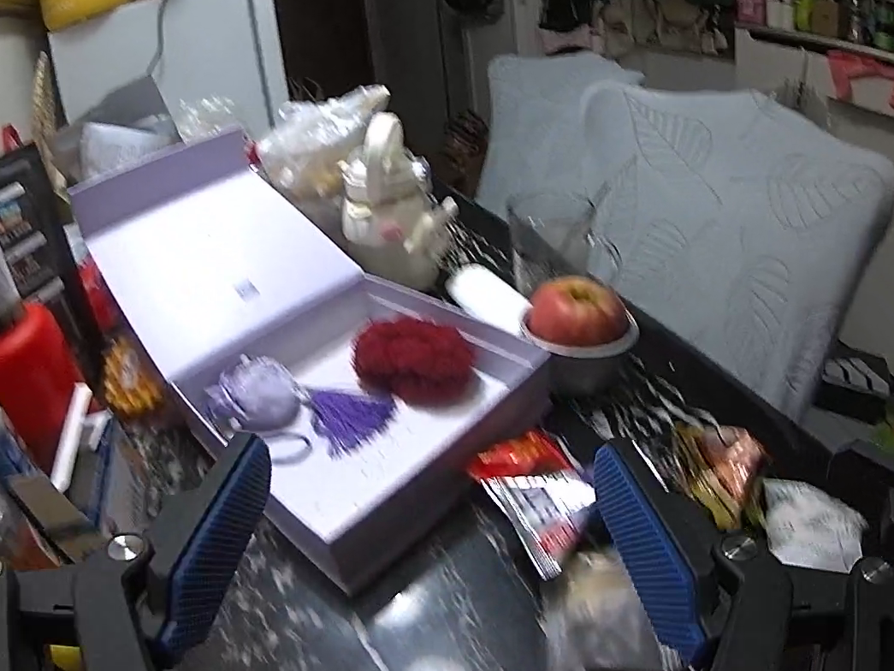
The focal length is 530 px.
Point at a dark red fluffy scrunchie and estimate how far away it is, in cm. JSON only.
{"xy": [417, 360], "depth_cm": 41.2}
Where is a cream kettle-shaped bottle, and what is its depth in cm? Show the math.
Pixel: (393, 228)
Edge pixels: (344, 181), (453, 218)
Size in pixels = sqrt((453 - 344)**2 + (218 - 181)**2) = 115 px
Actual size ~ 12.3 cm
Depth = focal length * actual size / size in pixels = 530 * 12.3 / 115 = 56.7 cm
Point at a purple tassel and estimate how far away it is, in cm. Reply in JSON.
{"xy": [346, 422], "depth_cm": 41.3}
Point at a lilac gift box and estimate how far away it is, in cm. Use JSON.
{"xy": [213, 267], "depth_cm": 48.7}
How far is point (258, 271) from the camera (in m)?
0.496
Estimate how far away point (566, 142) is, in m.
0.932
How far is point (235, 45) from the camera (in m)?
0.990
